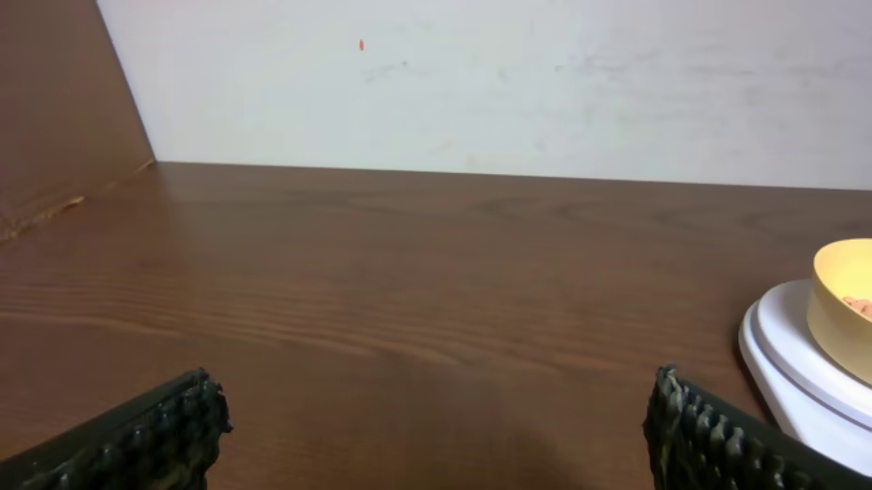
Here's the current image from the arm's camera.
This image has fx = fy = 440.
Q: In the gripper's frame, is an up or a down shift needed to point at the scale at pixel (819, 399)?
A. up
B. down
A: B
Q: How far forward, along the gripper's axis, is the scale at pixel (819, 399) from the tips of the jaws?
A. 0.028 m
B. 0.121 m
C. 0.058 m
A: B
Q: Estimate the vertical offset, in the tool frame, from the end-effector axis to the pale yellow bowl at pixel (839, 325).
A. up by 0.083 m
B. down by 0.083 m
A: B
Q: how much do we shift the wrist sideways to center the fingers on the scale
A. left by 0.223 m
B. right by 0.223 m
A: B
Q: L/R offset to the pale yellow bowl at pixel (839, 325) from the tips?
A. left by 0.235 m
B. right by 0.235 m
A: B
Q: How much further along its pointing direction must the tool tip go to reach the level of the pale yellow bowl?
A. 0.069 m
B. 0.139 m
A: B
